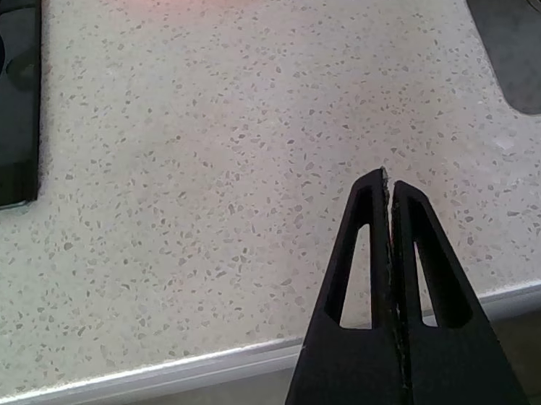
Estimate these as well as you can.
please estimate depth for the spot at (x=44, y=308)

27.8 centimeters, roughly.

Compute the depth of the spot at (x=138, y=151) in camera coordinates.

It's roughly 31.0 centimeters from the lens.

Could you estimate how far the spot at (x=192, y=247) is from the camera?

27.8 centimeters from the camera.

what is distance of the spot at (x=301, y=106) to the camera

The spot at (x=301, y=106) sits about 30.4 centimeters away.

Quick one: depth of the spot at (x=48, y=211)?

About 30.3 centimeters.

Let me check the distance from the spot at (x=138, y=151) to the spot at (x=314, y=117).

Straight line: 11.3 centimeters.

